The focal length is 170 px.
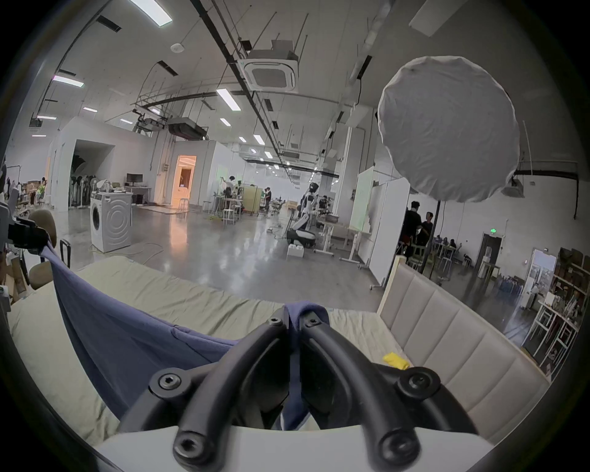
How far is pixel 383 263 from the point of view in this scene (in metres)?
2.634

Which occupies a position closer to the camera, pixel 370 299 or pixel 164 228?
pixel 370 299

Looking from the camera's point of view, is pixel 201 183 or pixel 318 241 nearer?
pixel 318 241

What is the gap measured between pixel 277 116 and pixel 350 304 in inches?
288.91

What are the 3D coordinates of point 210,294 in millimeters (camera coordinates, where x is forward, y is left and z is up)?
(867, 475, -325)

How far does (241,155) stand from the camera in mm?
7110

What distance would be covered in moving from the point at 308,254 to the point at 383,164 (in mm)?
4905

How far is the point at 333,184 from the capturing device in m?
6.734

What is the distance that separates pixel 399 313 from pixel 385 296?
19.2 centimetres

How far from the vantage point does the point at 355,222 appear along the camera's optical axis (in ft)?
13.069

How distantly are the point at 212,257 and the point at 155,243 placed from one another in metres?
1.241

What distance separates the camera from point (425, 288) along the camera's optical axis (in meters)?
0.619

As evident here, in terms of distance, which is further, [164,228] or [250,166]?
[250,166]

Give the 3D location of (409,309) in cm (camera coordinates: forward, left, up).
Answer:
(68.4, -55.6, -35.5)

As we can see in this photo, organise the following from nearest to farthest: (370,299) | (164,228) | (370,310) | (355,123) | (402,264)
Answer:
(402,264) < (370,310) < (370,299) < (164,228) < (355,123)

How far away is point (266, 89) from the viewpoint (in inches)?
106.50

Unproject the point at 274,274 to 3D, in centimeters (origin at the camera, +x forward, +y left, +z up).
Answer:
(251.8, 30.7, -56.2)

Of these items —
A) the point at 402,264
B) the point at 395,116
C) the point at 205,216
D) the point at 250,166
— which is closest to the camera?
the point at 395,116

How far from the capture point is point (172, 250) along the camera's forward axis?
2.489m

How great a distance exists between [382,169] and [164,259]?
7139mm

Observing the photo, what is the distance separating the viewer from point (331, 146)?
6460 mm

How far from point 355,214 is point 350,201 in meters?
1.646

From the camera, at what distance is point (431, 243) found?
1.047 m
